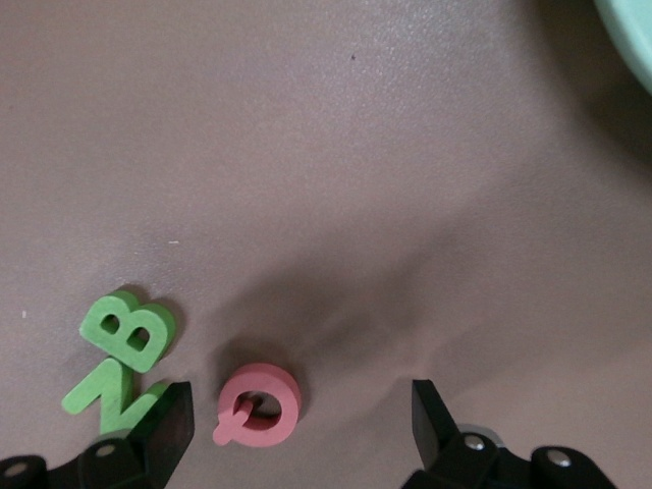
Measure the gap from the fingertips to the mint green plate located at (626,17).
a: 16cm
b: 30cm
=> a
